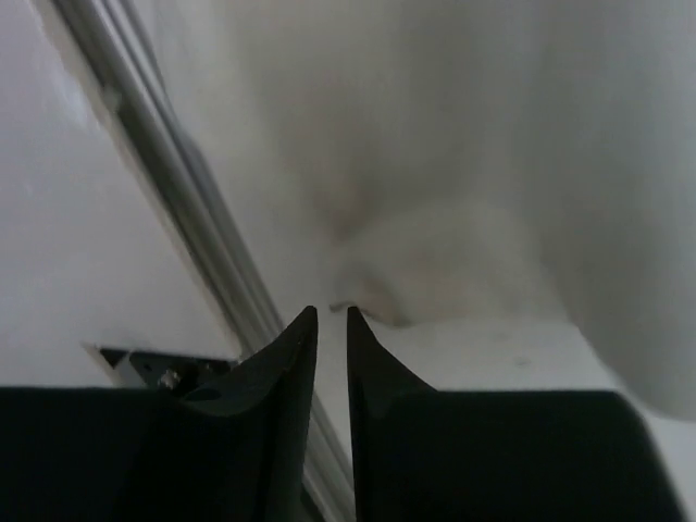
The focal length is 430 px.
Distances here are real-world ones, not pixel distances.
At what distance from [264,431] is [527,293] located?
0.347 feet

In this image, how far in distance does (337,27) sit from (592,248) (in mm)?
100

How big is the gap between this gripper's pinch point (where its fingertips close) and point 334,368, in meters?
0.07

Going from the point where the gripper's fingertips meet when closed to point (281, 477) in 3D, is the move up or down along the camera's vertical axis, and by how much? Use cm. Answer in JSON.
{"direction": "down", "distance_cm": 3.5}

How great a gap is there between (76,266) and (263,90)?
0.16 metres

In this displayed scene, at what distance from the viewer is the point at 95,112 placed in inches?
6.20

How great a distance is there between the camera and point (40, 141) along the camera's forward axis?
6.90 inches

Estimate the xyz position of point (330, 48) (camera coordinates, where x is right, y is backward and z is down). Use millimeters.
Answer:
(-5, -120, -62)

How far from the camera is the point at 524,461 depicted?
0.03 meters

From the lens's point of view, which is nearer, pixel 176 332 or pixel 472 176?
pixel 472 176

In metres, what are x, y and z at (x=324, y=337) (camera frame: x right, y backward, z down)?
(-0.011, -0.202, 0.033)

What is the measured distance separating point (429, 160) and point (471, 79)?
0.086 ft

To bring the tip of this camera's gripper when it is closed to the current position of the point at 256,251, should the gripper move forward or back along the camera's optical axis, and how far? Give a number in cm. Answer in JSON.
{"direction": "forward", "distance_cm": 3.3}

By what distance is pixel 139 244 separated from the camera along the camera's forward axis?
196 millimetres

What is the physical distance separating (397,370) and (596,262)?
82mm

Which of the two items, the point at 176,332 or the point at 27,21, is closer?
the point at 27,21

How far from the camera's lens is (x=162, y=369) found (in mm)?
269

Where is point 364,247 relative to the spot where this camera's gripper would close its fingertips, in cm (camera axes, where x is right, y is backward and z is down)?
(1.2, -1.1, -2.4)

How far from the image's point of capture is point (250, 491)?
0.236 ft

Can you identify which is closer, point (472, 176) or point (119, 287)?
point (472, 176)

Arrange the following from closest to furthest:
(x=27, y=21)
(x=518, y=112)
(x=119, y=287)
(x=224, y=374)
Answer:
(x=224, y=374) < (x=518, y=112) < (x=27, y=21) < (x=119, y=287)

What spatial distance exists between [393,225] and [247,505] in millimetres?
101

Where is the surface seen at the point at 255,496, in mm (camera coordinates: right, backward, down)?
(-17, -76, 41)

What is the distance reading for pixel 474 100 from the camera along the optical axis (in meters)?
0.12

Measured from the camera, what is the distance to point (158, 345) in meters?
0.25

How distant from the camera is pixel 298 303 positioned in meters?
0.19

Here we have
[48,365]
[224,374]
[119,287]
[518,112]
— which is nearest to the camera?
[224,374]
